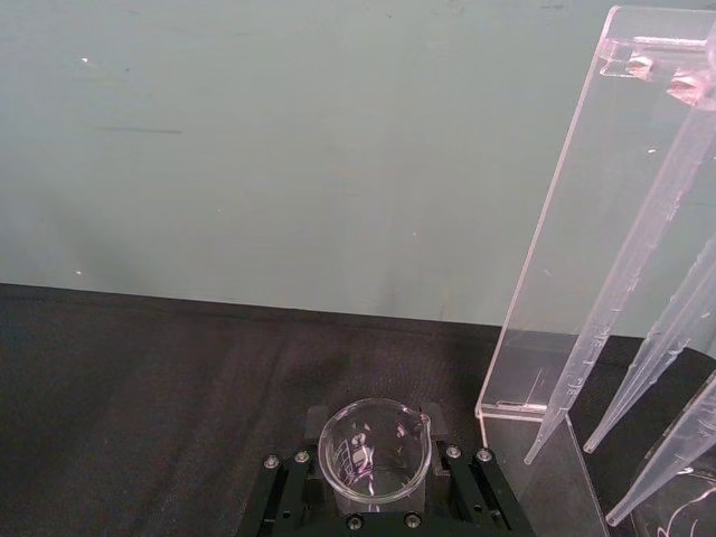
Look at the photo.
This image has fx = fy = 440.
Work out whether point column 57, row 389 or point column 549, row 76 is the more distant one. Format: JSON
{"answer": "point column 549, row 76"}
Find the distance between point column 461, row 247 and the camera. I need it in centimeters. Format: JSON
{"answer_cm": 70.8}
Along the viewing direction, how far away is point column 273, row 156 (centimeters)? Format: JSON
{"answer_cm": 62.8}
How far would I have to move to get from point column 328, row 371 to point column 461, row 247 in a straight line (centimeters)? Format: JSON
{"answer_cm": 50.0}
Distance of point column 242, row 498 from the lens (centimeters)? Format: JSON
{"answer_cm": 19.4}
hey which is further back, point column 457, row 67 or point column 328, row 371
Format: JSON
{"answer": "point column 457, row 67"}
